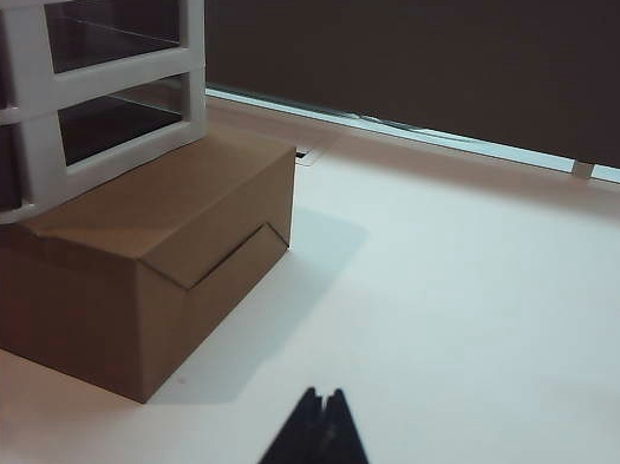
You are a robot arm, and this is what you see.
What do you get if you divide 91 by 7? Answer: Dividing 91 by 7 gives 13.
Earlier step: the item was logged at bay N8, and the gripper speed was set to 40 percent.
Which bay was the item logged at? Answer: Bay N8
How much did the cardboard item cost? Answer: The photo can't tell me what it cost.
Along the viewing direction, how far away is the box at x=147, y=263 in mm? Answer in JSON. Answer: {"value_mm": 257}
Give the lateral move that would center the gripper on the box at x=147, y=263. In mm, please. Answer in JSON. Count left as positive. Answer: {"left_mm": 104}
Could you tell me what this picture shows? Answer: A brown cardboard box sits on a white surface with a white-framed drawer-like unit resting on top of it, a dark panel behind, and the dark tips of a gripper at the bottom edge.
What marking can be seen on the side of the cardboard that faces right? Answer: An angled flap seam
